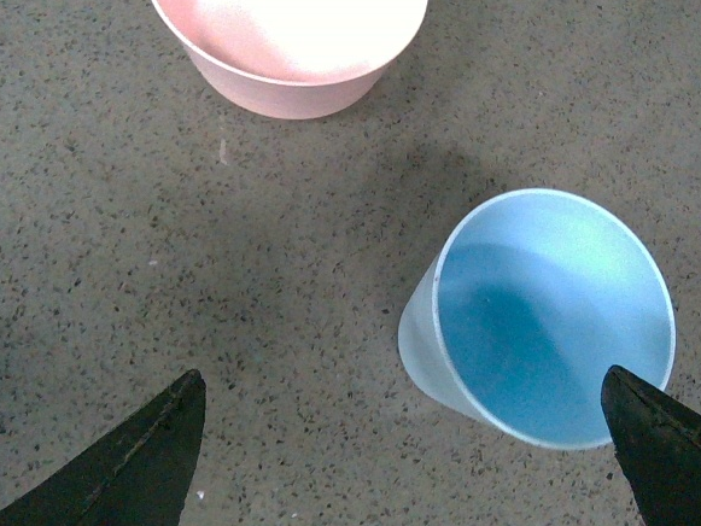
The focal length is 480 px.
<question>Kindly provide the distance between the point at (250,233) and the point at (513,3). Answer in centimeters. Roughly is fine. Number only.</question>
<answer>21</answer>
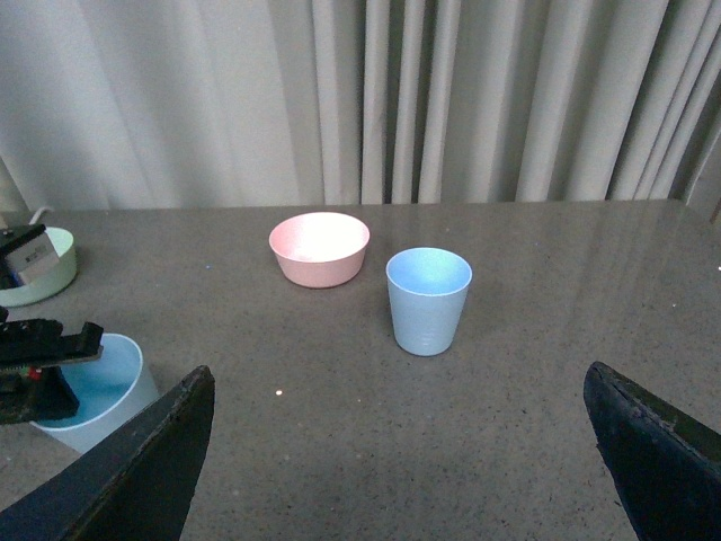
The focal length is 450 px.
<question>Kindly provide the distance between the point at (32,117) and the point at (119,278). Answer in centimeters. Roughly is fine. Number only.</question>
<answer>31</answer>
